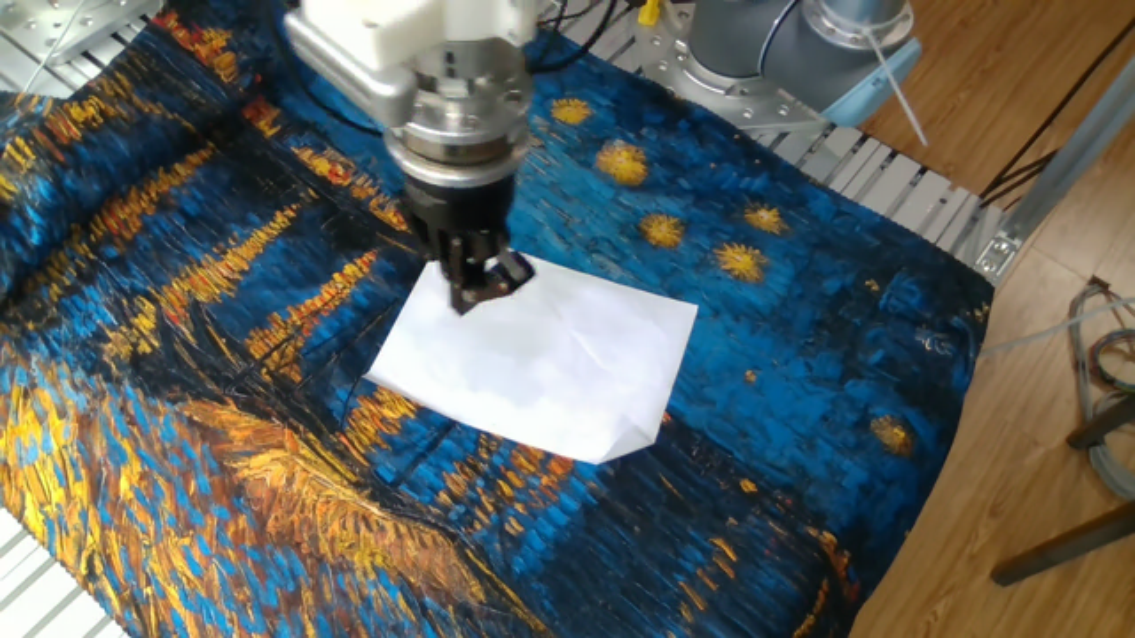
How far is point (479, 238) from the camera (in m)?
0.543
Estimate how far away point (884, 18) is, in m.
0.804
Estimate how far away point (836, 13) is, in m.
0.818
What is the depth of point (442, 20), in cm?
40.7
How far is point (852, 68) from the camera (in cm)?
85.2
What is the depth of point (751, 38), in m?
0.919
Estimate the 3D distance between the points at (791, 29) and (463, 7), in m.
0.590
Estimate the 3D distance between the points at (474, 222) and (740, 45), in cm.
54.4
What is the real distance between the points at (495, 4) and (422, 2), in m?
0.036
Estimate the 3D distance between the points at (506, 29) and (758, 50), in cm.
57.1
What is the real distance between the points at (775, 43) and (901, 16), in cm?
13.7
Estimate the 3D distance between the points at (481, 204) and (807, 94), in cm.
53.5
